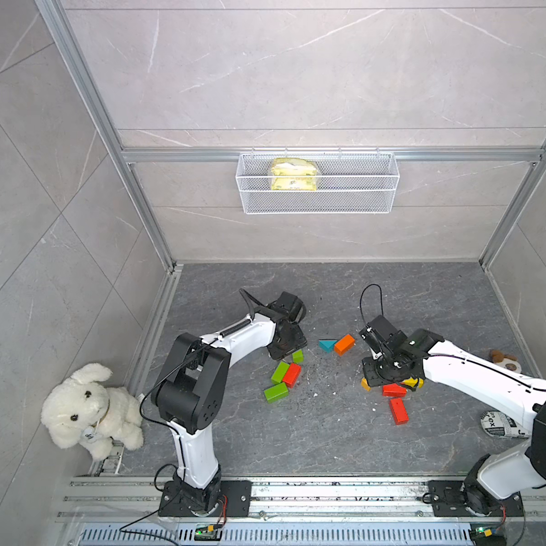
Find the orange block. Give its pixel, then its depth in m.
(345, 344), 0.981 m
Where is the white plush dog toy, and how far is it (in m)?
(81, 410), 0.712 m
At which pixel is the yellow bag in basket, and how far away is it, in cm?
(288, 174), 89.2 cm
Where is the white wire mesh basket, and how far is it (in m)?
(345, 186), 0.901 m
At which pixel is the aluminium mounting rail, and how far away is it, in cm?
(85, 498), 76.4 cm
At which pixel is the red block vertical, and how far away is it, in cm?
(399, 413), 86.9 cm
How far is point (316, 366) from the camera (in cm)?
96.6
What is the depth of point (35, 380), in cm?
68.0
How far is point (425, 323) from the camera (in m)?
1.063
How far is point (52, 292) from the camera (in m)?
0.731
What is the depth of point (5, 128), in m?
0.605
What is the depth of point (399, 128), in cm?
89.8
